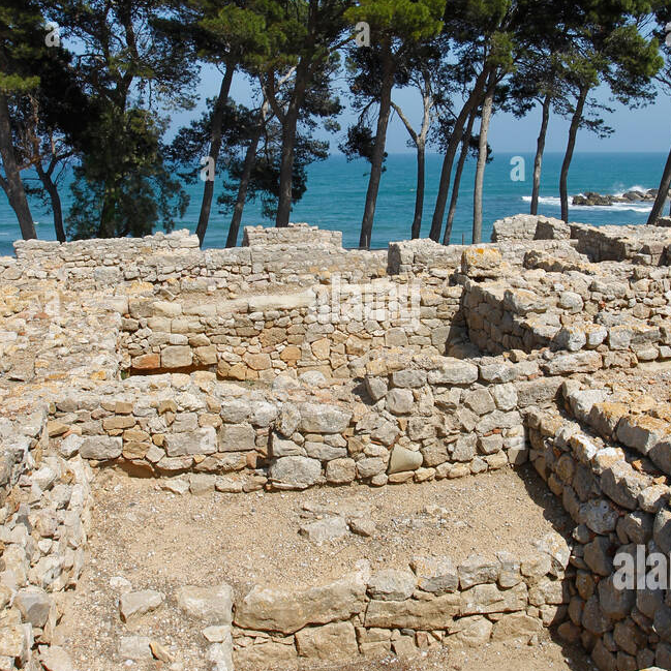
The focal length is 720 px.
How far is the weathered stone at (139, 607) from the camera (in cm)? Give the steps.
Opposite edges: (120, 618), (164, 595)
Actual size ~ 33.6 cm
Size in pixels = sqrt((164 - 120)**2 + (618 - 595)**2) = 50 px
Distance = focal length * actual size / size in pixels = 720 * 33.6 / 50 = 483.8 cm
